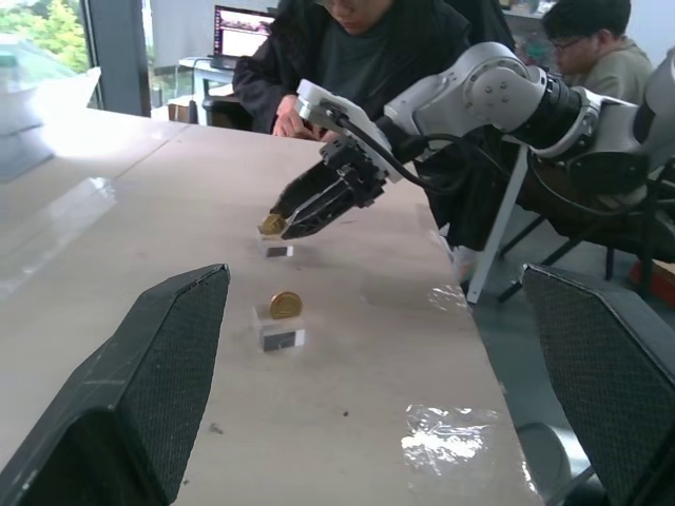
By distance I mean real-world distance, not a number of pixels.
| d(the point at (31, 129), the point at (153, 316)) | 539 millimeters |
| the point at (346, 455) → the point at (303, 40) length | 885 millimeters |
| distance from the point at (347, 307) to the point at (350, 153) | 121 millimeters |
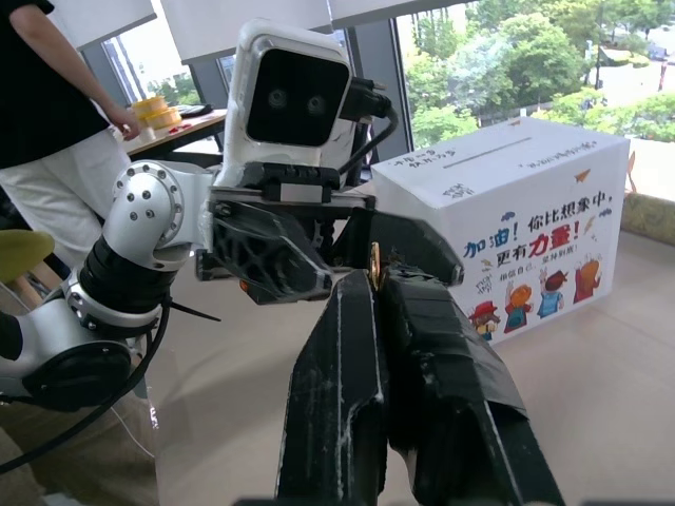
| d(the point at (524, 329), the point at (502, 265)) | 73 millimeters |
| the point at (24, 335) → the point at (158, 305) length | 92 millimeters |
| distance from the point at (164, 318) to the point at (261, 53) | 255 millimeters |
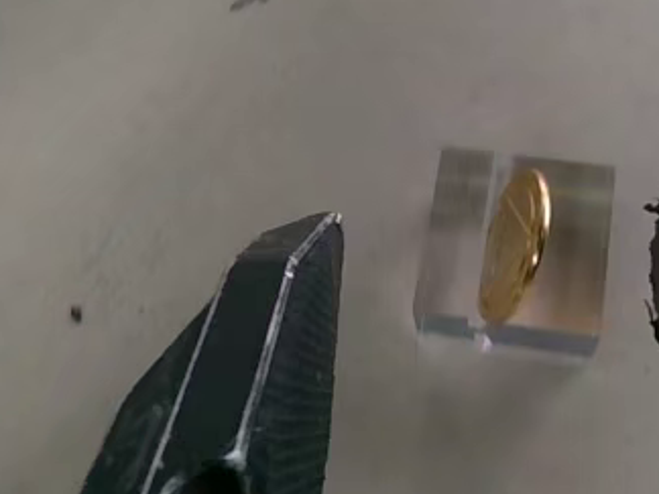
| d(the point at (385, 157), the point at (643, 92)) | 53 millimeters |
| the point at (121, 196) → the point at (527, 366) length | 81 millimeters |
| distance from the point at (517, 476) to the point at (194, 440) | 69 millimeters |
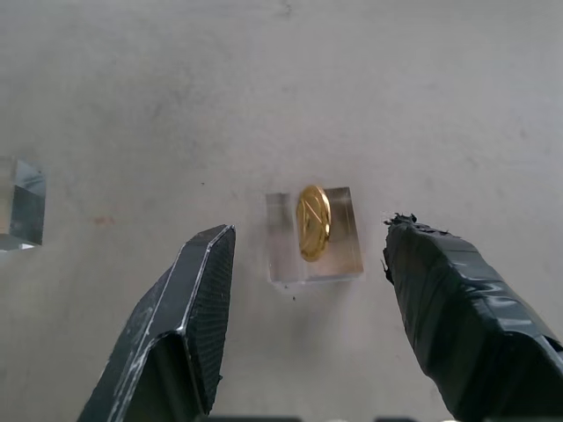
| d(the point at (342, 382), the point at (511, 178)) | 105 millimeters |
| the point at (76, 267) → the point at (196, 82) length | 95 millimeters |
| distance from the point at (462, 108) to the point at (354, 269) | 92 millimeters |
